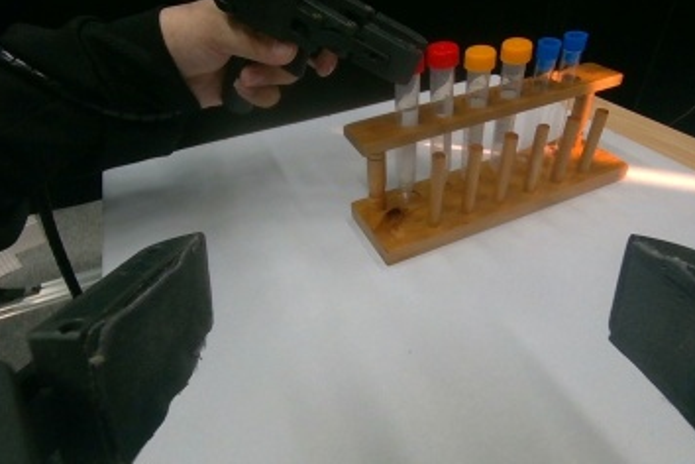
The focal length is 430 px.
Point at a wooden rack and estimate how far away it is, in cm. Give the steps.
Pixel: (470, 199)
Endpoints: (367, 194), (599, 134)
Apparent span = √((599 - 367)² + (194 - 134)²) = 240 px
True span ≈ 19.2 cm
Depth = focal length · true span / apparent span = 430 · 19.2 / 240 = 34.4 cm
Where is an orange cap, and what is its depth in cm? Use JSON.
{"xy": [515, 48], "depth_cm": 30.1}
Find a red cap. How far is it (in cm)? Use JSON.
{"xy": [444, 50], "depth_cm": 28.2}
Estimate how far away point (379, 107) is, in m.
0.535
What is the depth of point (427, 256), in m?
0.318
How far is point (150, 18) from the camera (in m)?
0.279
